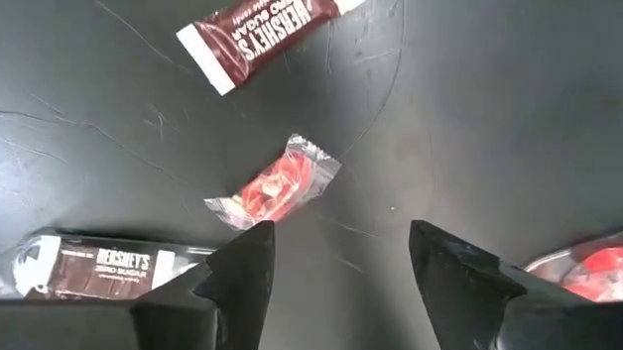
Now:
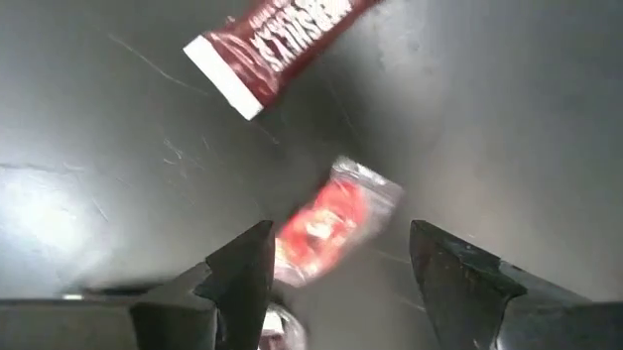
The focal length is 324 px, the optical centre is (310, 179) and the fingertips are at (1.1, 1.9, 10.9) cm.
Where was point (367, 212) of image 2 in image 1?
[310, 179]
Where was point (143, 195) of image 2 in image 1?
[123, 151]
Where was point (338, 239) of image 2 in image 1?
[286, 199]
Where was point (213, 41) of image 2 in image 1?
[201, 29]
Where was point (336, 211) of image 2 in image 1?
[287, 176]
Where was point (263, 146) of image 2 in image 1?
[231, 118]
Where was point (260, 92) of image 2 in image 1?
[234, 74]
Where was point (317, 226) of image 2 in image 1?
[271, 187]
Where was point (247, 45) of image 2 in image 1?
[228, 36]
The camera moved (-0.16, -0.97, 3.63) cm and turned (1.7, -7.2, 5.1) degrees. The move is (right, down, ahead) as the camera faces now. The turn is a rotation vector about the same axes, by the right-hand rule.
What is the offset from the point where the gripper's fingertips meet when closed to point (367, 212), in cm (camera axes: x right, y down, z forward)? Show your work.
In image 1: (310, 179)
Lens distortion: small
Corrected for the turn = (310, 179) rotated by (-1.7, 7.2, -5.1) degrees = (351, 187)
Shift in y = 187 − 212 = -25 px
Pixels from centre = 187 − 179 = 8 px
Depth = (focal length × move down − pixels from centre × move ahead) ÷ shift = (324 × (-0.97) − 8 × 3.63) ÷ (-25) = (-314.28 − 29.04) ÷ (-25) = -343.32 ÷ (-25) = 13.7 cm
Right of the camera = (x − centre x) × depth ÷ focal length = (367 − 310) × 13.7 ÷ 324 = 2.4 cm
Down from the camera = (y − centre y) × depth ÷ focal length = (212 − 179) × 13.7 ÷ 324 = 1.4 cm
From the fingertips = (right, down, depth) − fingertips = (2.4, 1.4, 13.7) − (1.1, 1.9, 10.9) = (1.3, -0.5, 2.8) cm
Between the fingers? no
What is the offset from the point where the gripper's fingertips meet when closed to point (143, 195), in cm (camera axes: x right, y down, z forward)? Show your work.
In image 1: (123, 151)
Lens distortion: small
Corrected for the turn = (123, 151) rotated by (-1.7, 7.2, -5.1) degrees = (173, 176)
Shift in x = 173 − 143 = 30 px
Pixels from centre = 173 − 310 = -137 px
Depth = (focal length × move right − pixels from centre × move ahead) ÷ shift = (324 × (-0.16) − (-137) × 3.63) ÷ 30 = (-51.84 − (-497.31)) ÷ 30 = 445.47 ÷ 30 = 14.8 cm
Right of the camera = (x − centre x) × depth ÷ focal length = (143 − 310) × 14.8 ÷ 324 = -7.6 cm
Down from the camera = (y − centre y) × depth ÷ focal length = (195 − 179) × 14.8 ÷ 324 = 0.7 cm
From the fingertips = (right, down, depth) − fingertips = (-7.6, 0.7, 14.8) − (1.1, 1.9, 10.9) = (-8.7, -1.2, 3.9) cm
Between the fingers? no
